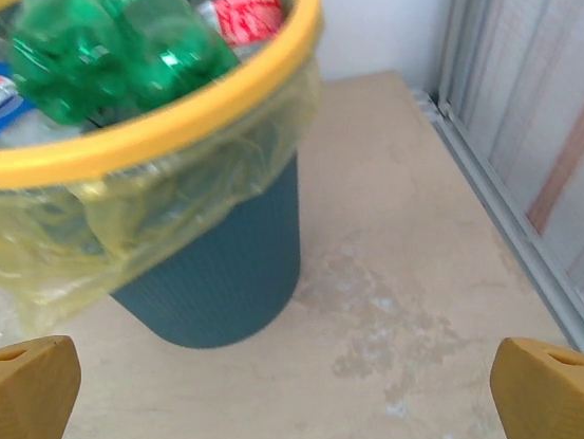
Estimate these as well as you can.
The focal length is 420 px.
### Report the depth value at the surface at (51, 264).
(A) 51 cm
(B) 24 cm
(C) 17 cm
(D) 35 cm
B

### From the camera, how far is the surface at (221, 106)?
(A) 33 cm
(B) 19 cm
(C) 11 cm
B

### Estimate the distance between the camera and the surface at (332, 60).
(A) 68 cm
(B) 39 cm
A

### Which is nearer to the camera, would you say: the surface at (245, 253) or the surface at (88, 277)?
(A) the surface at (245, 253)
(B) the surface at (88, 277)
B

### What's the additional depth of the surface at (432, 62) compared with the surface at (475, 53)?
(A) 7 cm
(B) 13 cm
B

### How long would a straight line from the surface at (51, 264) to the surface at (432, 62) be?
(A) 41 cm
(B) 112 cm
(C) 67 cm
C

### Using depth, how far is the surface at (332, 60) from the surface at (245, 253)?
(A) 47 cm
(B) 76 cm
A

